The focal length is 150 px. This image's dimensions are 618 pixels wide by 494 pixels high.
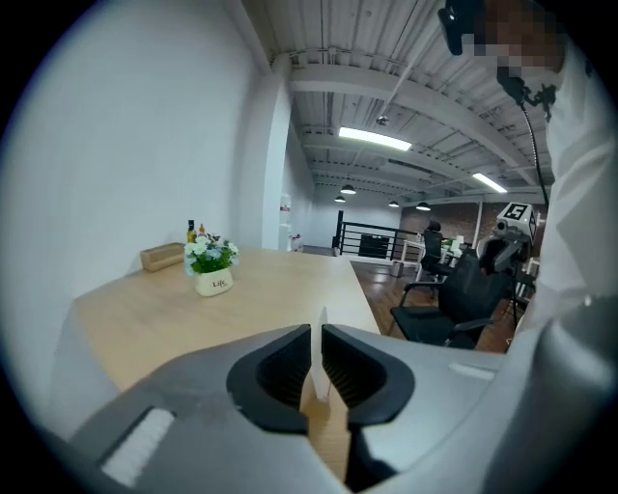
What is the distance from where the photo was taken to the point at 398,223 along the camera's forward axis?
4.428m

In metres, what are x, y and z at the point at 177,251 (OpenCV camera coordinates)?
(-0.677, 0.013, 0.578)

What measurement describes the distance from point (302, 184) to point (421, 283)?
3386mm

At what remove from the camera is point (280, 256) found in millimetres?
890

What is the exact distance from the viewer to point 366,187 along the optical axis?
4302 mm

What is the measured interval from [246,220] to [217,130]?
771 millimetres

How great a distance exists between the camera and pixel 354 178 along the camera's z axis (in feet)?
13.759

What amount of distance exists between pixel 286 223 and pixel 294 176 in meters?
1.353

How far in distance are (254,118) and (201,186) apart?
0.876m

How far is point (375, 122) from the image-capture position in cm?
189.4

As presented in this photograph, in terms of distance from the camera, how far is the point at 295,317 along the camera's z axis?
14.26 inches

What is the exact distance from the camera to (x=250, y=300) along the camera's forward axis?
1.345 feet

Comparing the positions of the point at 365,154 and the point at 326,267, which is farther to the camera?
the point at 365,154

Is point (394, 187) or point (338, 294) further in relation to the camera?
point (394, 187)

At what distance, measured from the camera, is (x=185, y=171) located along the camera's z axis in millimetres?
618

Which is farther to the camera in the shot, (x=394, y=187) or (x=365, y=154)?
(x=394, y=187)

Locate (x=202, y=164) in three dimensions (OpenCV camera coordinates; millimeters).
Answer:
(-701, -539, 723)
